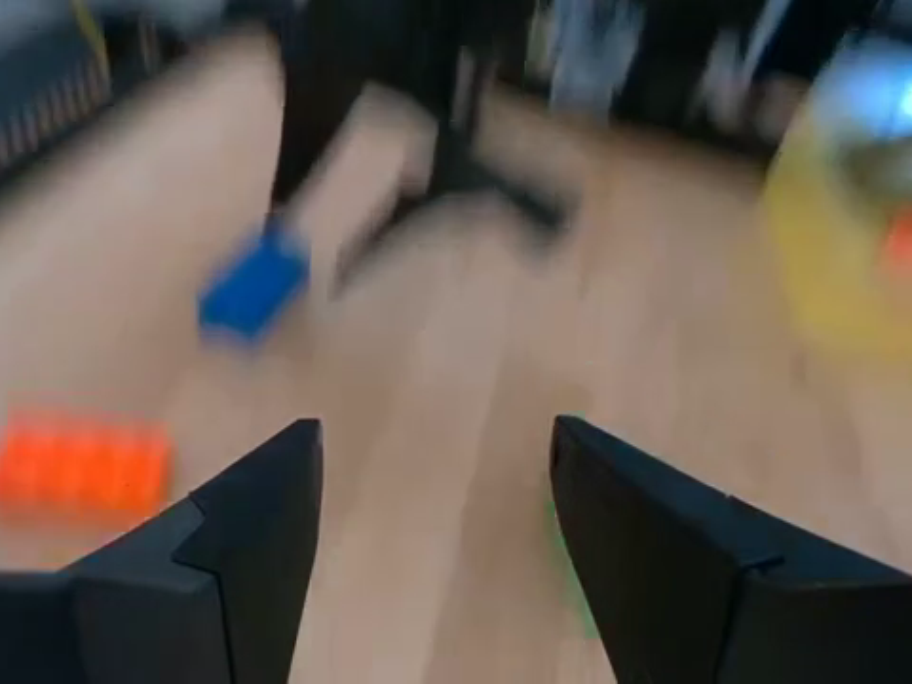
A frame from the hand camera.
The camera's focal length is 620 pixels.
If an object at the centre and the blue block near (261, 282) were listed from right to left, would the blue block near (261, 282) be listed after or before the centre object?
after
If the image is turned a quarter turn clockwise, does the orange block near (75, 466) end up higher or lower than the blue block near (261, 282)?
higher
